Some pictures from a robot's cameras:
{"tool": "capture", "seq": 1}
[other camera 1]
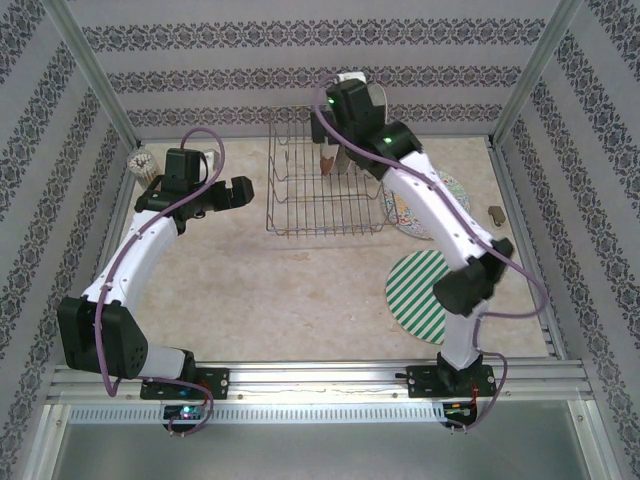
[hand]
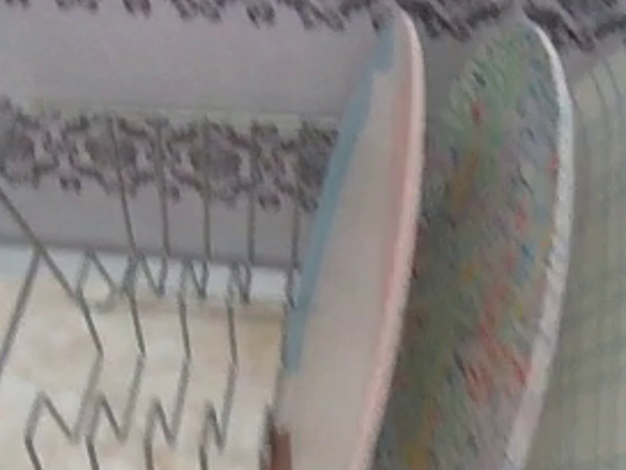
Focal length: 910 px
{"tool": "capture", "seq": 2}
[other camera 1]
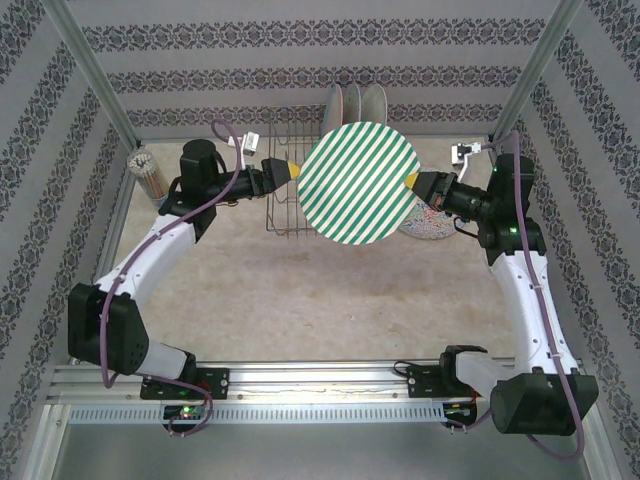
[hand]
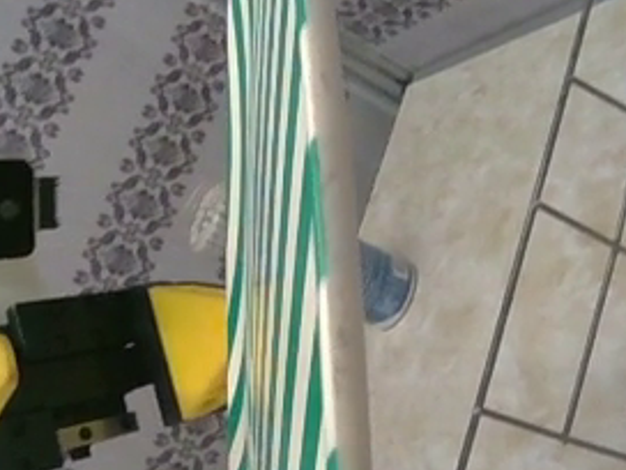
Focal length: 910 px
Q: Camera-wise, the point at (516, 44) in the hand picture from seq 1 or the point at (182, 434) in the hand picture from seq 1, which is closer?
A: The point at (516, 44) in the hand picture from seq 1
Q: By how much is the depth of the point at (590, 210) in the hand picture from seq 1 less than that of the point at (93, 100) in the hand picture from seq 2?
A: 48.4cm
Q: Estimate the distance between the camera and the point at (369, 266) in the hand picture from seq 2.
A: 77.3cm
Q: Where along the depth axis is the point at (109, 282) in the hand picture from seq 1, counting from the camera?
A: 55.1cm
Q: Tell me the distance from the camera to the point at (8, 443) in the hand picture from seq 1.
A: 48.7cm
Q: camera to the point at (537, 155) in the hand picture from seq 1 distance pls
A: 32.6cm
